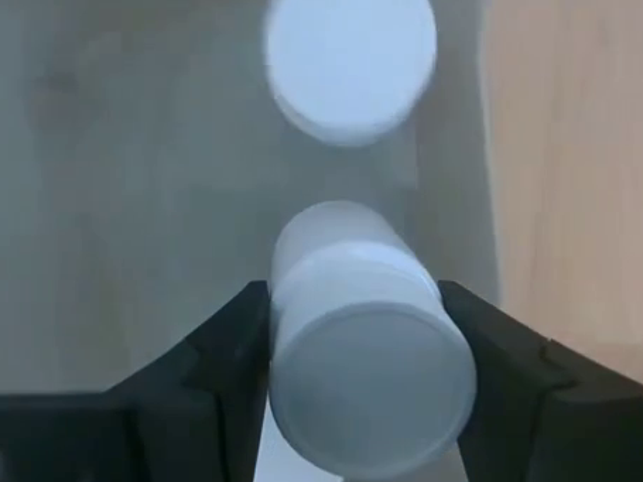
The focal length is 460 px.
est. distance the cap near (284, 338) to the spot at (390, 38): 7.1cm.
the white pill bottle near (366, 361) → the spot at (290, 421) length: 1.6cm.
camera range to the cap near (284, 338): 7.5cm.
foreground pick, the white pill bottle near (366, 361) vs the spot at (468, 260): The white pill bottle near (366, 361).
